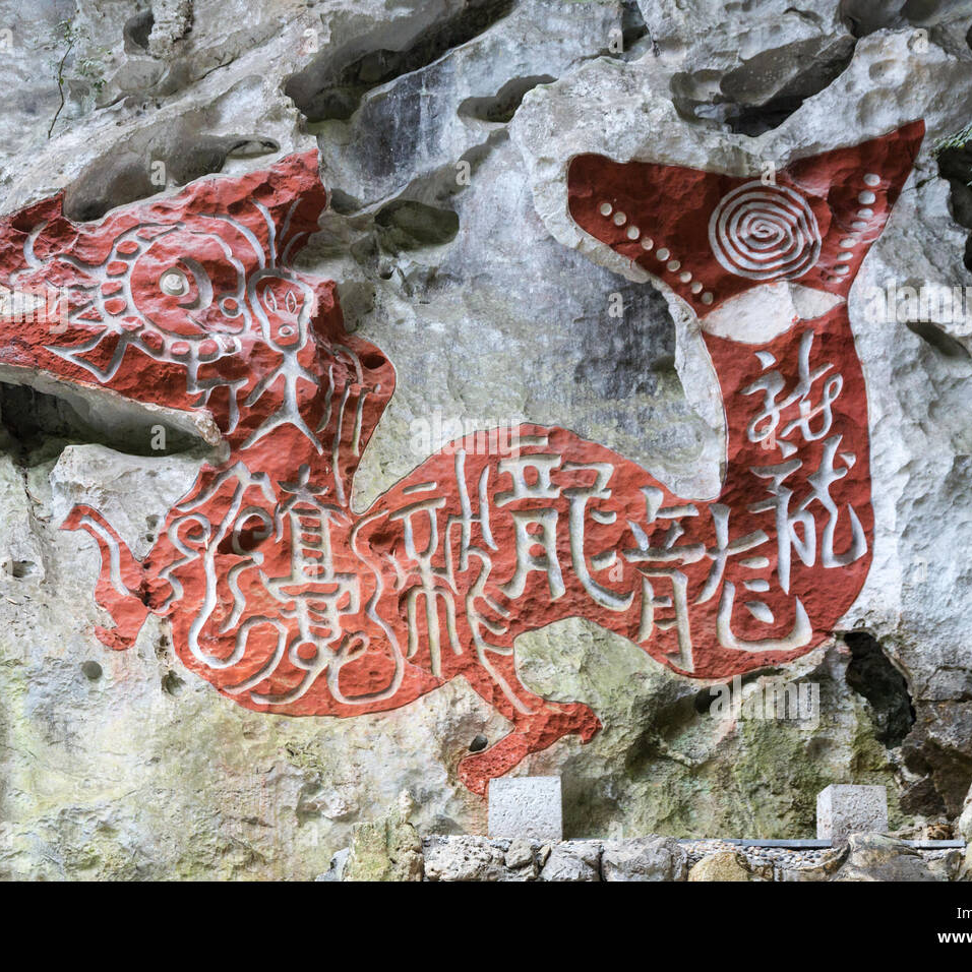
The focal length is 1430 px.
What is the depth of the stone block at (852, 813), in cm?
546.9
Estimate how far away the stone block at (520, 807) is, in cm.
545.7
